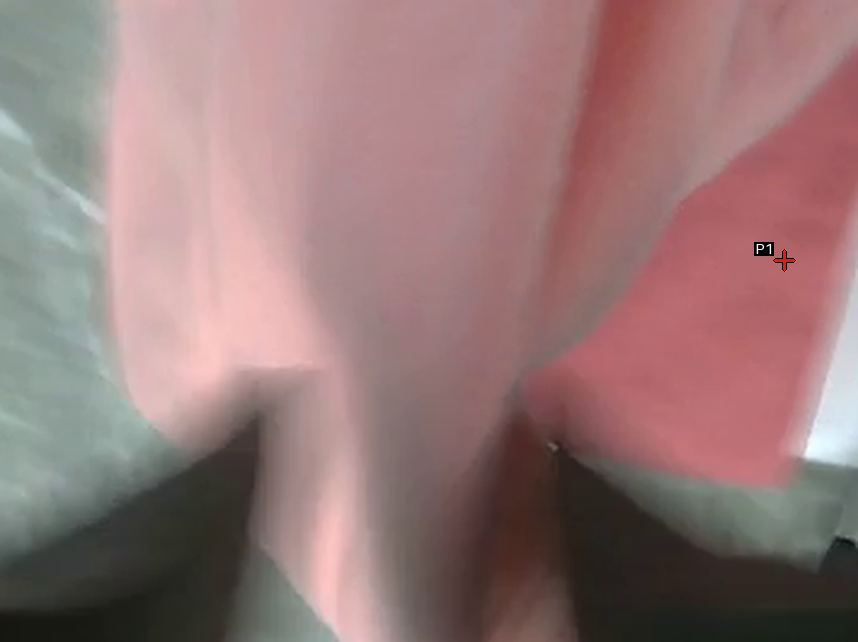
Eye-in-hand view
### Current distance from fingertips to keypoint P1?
0.195 meters.

